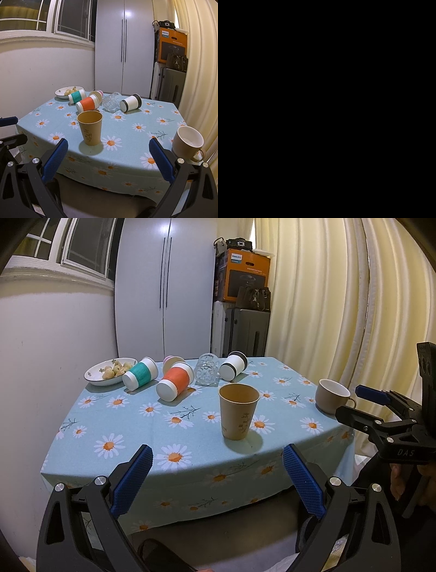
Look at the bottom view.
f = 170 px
**Question:** Determine the physical width of the brown paper cup near (238, 410).
**Answer:** Probably around 6 cm.

**Question:** Before I do anything, I need to know how wide the black-banded white cup near (233, 365) is.
**Answer:** Best guess: 7 cm.

**Question:** Looking at this picture, how long is the brown paper cup near (238, 410)?
**Answer:** About 10 cm.

